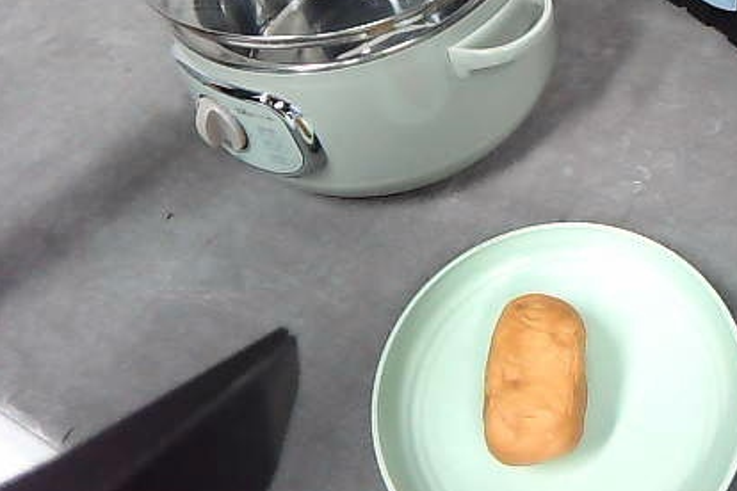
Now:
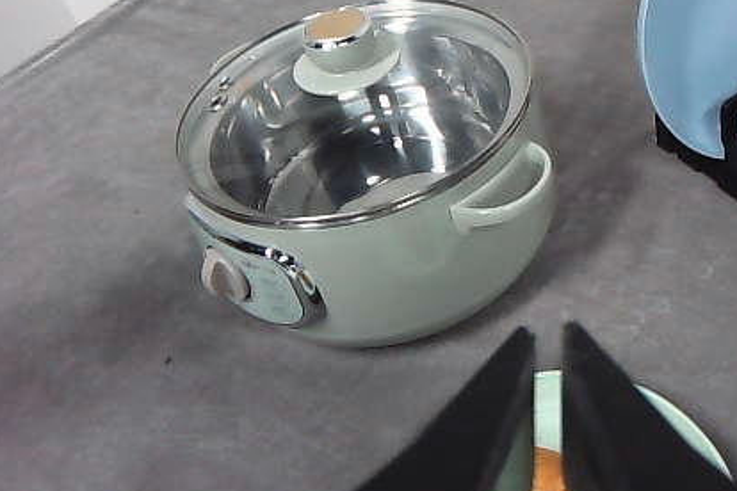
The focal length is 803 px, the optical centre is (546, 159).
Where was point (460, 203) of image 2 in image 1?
[457, 45]
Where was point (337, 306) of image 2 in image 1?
[337, 154]
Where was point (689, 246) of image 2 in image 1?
[697, 101]
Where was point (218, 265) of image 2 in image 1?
[212, 114]
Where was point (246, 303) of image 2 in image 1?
[244, 153]
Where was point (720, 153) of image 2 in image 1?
[732, 4]
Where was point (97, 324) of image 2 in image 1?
[95, 181]
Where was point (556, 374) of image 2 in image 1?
[559, 226]
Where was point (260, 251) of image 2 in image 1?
[255, 97]
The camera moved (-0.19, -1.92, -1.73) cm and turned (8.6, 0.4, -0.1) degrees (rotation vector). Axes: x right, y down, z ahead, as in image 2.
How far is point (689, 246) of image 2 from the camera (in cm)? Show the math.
In image 1: (697, 101)
Lens distortion: small
Without the rotation = (697, 101) rotated by (-8.6, -0.4, 0.1) degrees = (691, 222)
Disparity in y = 222 − 246 = -24 px
Pixels from centre = 222 − 159 = 63 px
Depth = (focal length × move down − pixels from centre × move ahead) / disparity = (803 × (-1.92) − 63 × (-1.73)) / (-24) = (-1541.76 − (-108.99)) / (-24) = -1432.77 / (-24) = 59.7 cm
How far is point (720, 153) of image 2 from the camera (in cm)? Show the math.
In image 1: (732, 4)
Lens distortion: small
Without the rotation = (732, 4) rotated by (-8.6, -0.4, 0.1) degrees = (723, 127)
Disparity in y = 127 − 153 = -26 px
Pixels from centre = 127 − 159 = -32 px
Depth = (focal length × move down − pixels from centre × move ahead) / disparity = (803 × (-1.92) − (-32) × (-1.73)) / (-26) = (-1541.76 − 55.36) / (-26) = -1597.12 / (-26) = 61.4 cm
